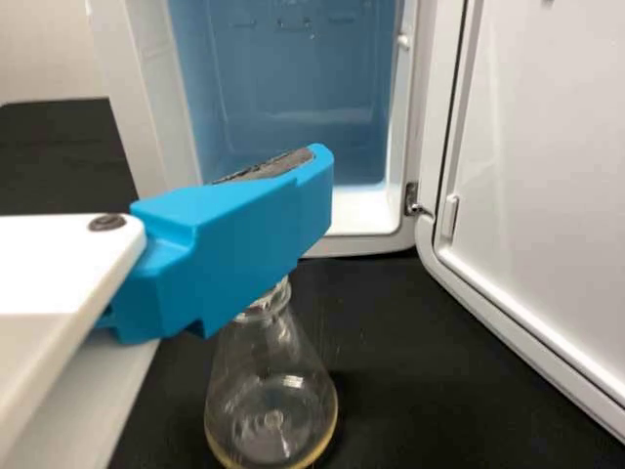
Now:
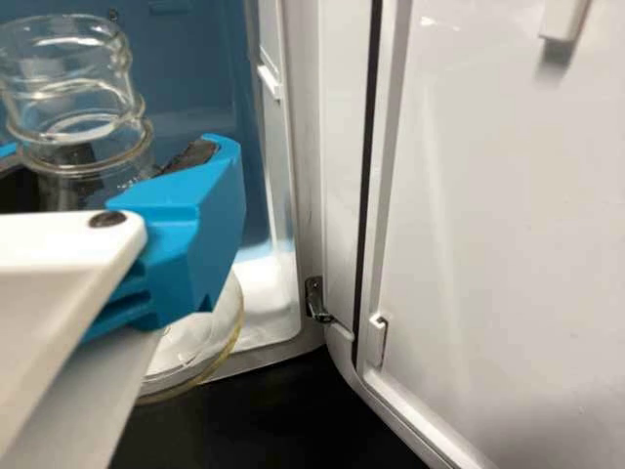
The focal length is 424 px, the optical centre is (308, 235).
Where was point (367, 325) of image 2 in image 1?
[445, 202]
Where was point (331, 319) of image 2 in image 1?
[421, 210]
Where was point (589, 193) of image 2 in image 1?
[563, 67]
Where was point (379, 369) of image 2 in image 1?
[450, 243]
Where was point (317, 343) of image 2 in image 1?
[409, 243]
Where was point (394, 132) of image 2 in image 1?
[472, 57]
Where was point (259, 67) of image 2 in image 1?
[399, 37]
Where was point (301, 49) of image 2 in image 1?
[425, 16]
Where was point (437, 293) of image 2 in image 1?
[490, 163]
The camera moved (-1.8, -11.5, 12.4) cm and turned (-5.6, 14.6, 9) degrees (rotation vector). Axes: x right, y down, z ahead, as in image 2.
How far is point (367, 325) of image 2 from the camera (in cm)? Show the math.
Same point in image 1: (445, 202)
Lens distortion: small
With the camera's turn undone = (445, 202) rotated by (5.6, -14.6, -9) degrees = (324, 150)
Shift in y = 150 - 325 = -175 px
Pixels from centre = 150 - 235 = -85 px
Depth = (focal length * move down - pixels from centre * move ahead) / shift = (424 * (-11.5) - (-85) * 12.4) / (-175) = (-4876 - (-1054)) / (-175) = -3822 / (-175) = 21.8 cm
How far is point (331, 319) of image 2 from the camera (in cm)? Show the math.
Same point in image 1: (421, 210)
Lens distortion: small
With the camera's turn undone = (421, 210) rotated by (5.6, -14.6, -9) degrees = (303, 161)
Shift in y = 161 - 319 = -158 px
Pixels from centre = 161 - 235 = -74 px
Depth = (focal length * move down - pixels from centre * move ahead) / shift = (424 * (-11.5) - (-74) * 12.4) / (-158) = (-4876 - (-917.6)) / (-158) = -3958.4 / (-158) = 25.1 cm
